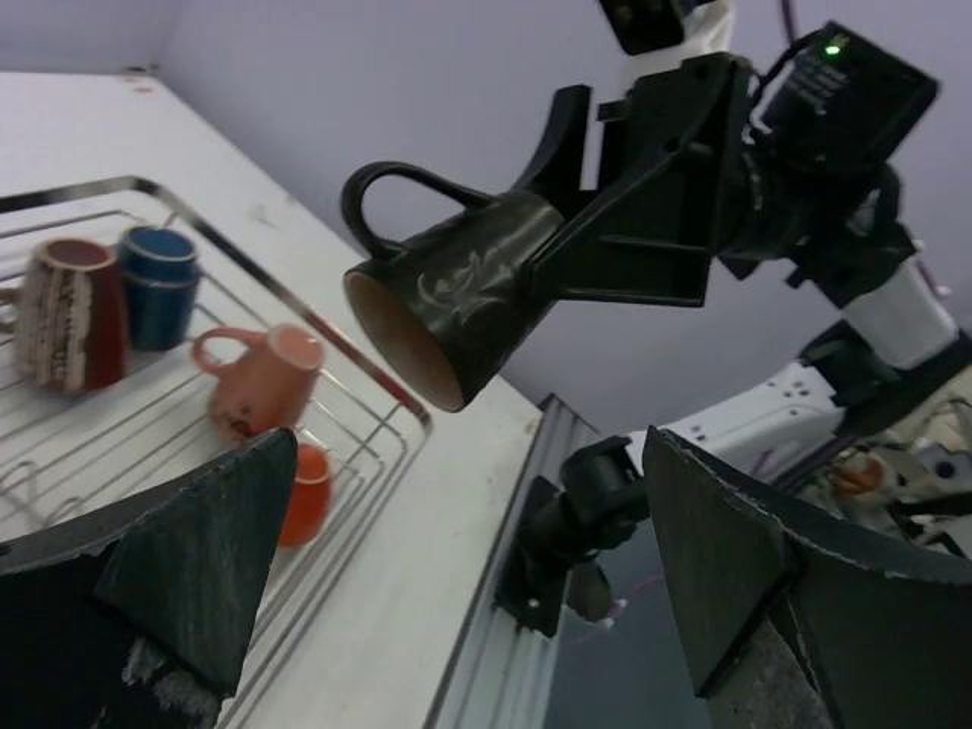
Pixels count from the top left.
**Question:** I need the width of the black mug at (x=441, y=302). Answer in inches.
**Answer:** Close to 3.1 in.

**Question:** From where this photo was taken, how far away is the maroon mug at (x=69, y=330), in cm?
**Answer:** 36.6 cm.

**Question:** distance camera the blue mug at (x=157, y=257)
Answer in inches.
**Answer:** About 16.3 in from the camera.

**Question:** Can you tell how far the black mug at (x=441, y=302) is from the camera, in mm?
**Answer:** The black mug at (x=441, y=302) sits about 208 mm away.

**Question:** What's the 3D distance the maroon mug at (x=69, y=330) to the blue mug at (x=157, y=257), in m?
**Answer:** My estimate is 0.078 m.

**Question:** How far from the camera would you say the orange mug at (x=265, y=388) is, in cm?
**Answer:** 42.8 cm from the camera.

